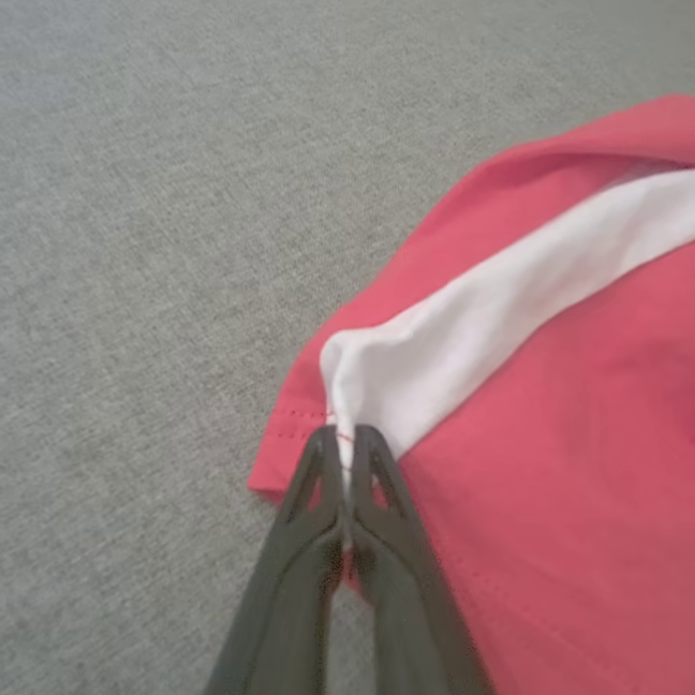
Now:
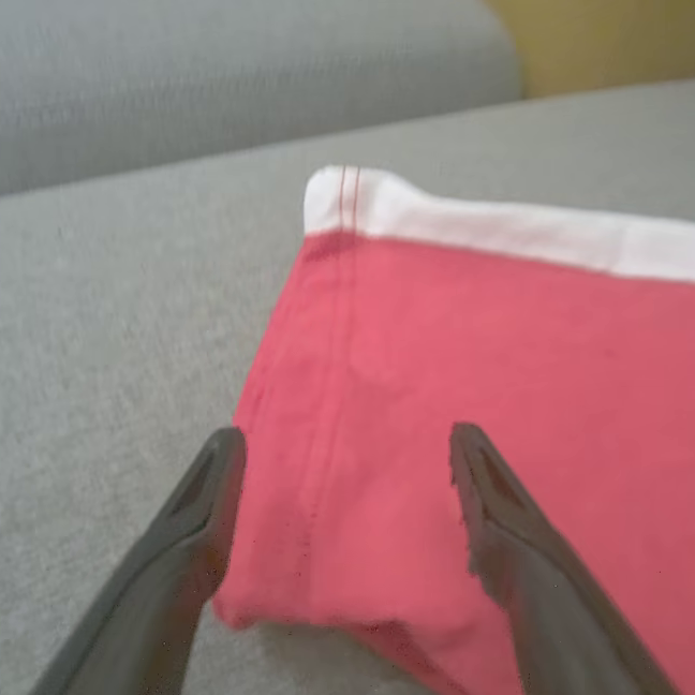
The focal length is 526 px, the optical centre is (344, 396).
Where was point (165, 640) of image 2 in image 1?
on the gripper
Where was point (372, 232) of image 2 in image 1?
moved
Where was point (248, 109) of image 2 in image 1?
out of view
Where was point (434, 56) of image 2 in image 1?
out of view
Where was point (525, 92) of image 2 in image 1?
out of view
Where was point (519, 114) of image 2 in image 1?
out of view
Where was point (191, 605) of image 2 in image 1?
on the gripper
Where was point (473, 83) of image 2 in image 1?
out of view
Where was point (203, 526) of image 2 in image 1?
on the gripper
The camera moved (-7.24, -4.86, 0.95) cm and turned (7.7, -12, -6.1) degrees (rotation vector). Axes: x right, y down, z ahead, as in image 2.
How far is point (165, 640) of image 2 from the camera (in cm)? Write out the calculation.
In image 1: it moves with the camera, so can't triangulate
Depth ≈ 6.8 cm
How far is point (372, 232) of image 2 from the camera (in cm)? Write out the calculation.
In image 1: it moved, so can't triangulate
Depth ≈ 17.9 cm
